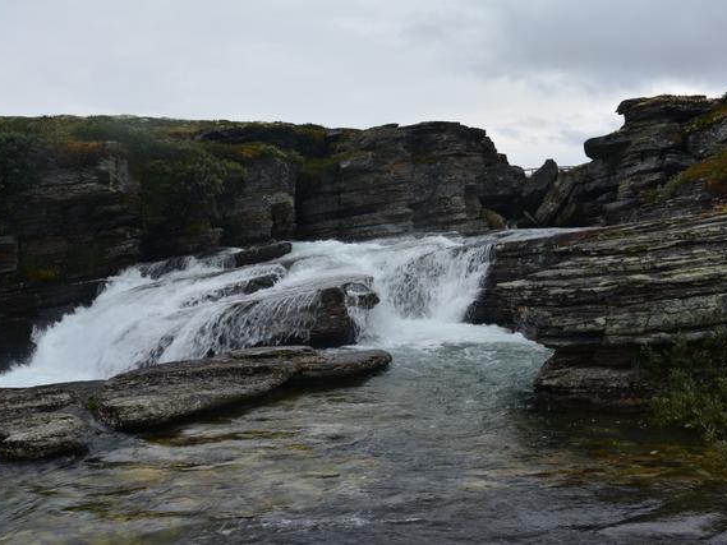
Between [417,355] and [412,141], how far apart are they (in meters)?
34.7

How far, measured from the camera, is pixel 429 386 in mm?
18878

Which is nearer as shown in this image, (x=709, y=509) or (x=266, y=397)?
(x=709, y=509)

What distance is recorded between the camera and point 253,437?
14.4m

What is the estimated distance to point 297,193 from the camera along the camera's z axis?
52604 mm

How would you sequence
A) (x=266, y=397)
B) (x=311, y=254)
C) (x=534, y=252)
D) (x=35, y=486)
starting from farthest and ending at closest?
(x=311, y=254), (x=534, y=252), (x=266, y=397), (x=35, y=486)

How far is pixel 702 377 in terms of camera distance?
14.3 metres

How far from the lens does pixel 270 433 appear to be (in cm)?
1462

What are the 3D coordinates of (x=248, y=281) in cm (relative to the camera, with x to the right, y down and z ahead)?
(-580, 45, 3083)

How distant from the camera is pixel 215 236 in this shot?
42250 mm

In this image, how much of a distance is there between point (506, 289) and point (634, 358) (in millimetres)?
3797

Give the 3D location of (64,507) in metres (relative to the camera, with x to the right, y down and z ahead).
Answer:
(-5.31, 4.17, 10.80)

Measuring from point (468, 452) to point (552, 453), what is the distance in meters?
1.64

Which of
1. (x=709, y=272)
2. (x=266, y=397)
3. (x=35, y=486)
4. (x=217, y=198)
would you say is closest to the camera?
(x=35, y=486)

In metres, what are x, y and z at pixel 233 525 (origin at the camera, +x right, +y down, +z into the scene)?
(-2.02, 3.92, 9.46)

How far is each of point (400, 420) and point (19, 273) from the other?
29.4 m

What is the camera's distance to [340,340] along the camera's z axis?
25.9m

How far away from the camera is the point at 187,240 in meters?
41.7

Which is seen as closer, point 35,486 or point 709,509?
point 709,509

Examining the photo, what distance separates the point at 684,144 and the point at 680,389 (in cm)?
3780

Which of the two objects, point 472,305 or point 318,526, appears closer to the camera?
point 318,526

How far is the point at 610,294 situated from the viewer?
52.4 ft

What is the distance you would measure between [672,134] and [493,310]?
91.4ft
